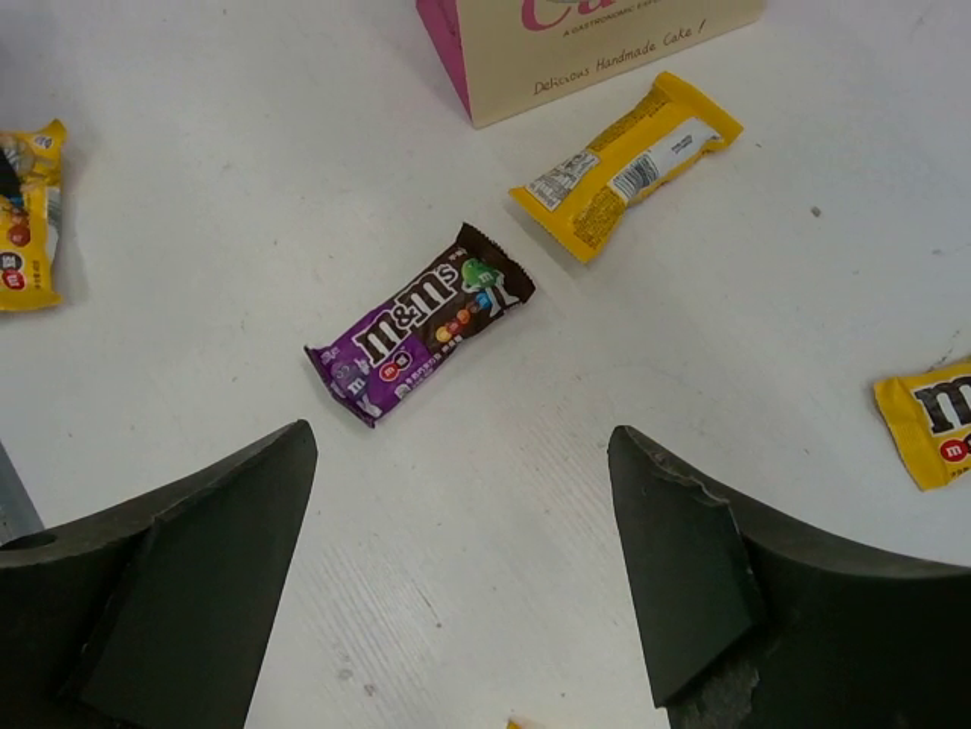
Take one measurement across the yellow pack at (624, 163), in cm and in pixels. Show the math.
True size ~ 12.8 cm
Opposite edges: (547, 228), (706, 96)
Size in pixels = sqrt((706 - 547)**2 + (228 - 96)**2) = 207 px
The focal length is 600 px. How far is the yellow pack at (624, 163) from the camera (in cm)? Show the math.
Distance from the camera = focal length * true size / size in pixels = 600 * 12.8 / 207 = 37.1 cm
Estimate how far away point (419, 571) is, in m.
0.323
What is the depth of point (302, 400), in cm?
34.9
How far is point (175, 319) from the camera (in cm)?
36.4
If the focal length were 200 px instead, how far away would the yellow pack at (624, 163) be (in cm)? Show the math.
Distance from the camera = focal length * true size / size in pixels = 200 * 12.8 / 207 = 12.4 cm
